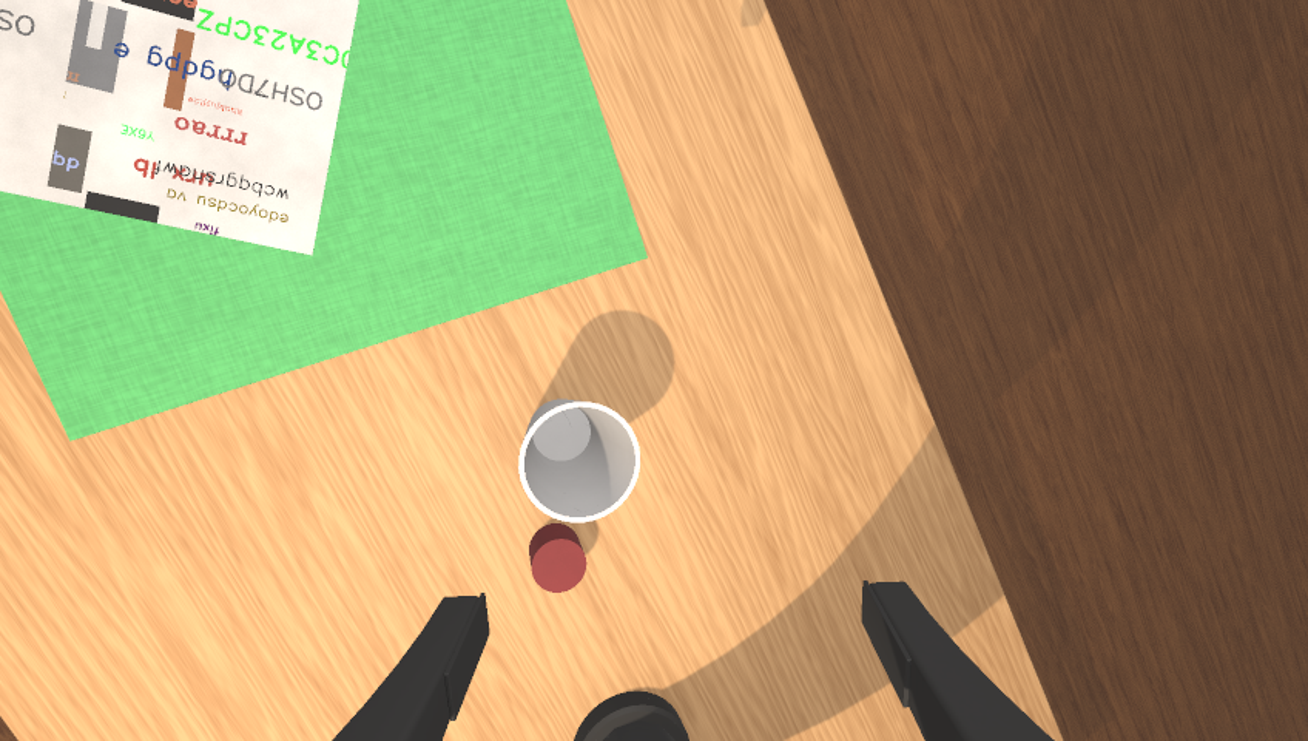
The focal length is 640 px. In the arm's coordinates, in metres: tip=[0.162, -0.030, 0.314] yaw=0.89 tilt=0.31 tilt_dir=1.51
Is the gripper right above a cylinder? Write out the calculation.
Cylinder: pixel (557, 558)
Going straight down, the gripper lands at: (536, 391)
Error right in the picture: about 0.007 m
Error up in the picture: about -0.112 m
Picture right, in the arm's axes = (cos(yaw), sin(yaw)) = (cos(0.89), sin(0.89)) = (0.629, 0.777)
Picture up, in the arm's axes = (-sin(yaw), cos(yaw)) = (-0.777, 0.629)
Move = error right * picture right + error up * picture up = 0.007 * (0.629, 0.777) + (-0.112) * (-0.777, 0.629) = (0.091, -0.065) m
Target = tip + move = (0.162, -0.030) + (0.091, -0.065) = (0.253, -0.095) m
Distance to move = sqrt(0.091^2 + (-0.065)^2) = 0.112 m
Lined up (within 0.02 m)? 0.112 >= 0.02, so no
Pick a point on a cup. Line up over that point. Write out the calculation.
Cup: pixel (579, 460)
Going straight down, the gripper lands at: (536, 391)
Error right in the picture: about 0.027 m
Error up in the picture: about -0.050 m
Picture right, in the arm's axes = (cos(yaw), sin(yaw)) = (cos(0.89), sin(0.89)) = (0.629, 0.777)
Picture up, in the arm's axes = (-sin(yaw), cos(yaw)) = (-0.777, 0.629)
Move = error right * picture right + error up * picture up = 0.027 * (0.629, 0.777) + (-0.050) * (-0.777, 0.629) = (0.056, -0.010) m
Target = tip + move = (0.162, -0.030) + (0.056, -0.010) = (0.218, -0.040) m
Distance to move = sqrt(0.056^2 + (-0.010)^2) = 0.057 m
Already lined up (within 0.02 m)? 0.057 >= 0.02, so no
